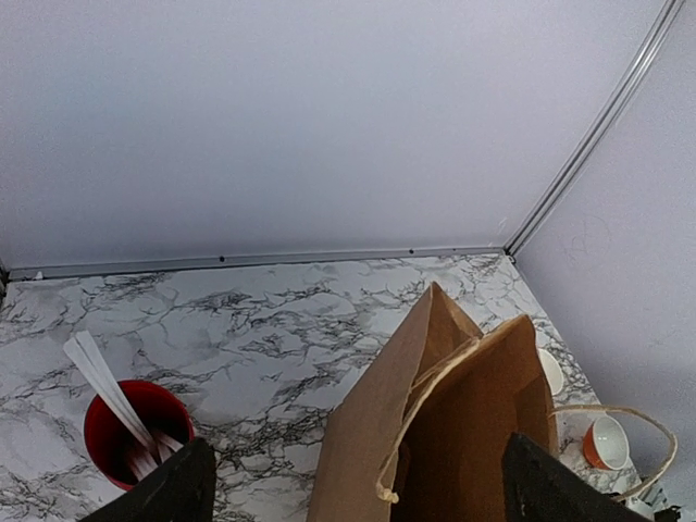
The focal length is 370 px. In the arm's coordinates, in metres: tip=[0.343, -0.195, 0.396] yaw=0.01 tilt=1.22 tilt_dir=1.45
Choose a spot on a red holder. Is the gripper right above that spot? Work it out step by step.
Red holder: pixel (107, 437)
Where the gripper would land: below the image
Gap right in the image ~ -0.169 m
Gap up in the image ~ 0.052 m
Image right, in the arm's axes = (cos(yaw), sin(yaw)) = (cos(0.01), sin(0.01)) = (1.000, 0.010)
Image up, in the arm's axes = (-sin(yaw), cos(yaw)) = (-0.010, 1.000)
Move = gap right * image right + gap up * image up = -0.169 * (1.000, 0.010) + 0.052 * (-0.010, 1.000) = (-0.170, 0.050) m
Target = tip + move = (0.343, -0.195) + (-0.170, 0.050) = (0.173, -0.145) m
Length of the move = sqrt((-0.170)**2 + 0.050**2) = 0.177 m
Lined up (within 0.02 m)? 0.177 >= 0.02, so no
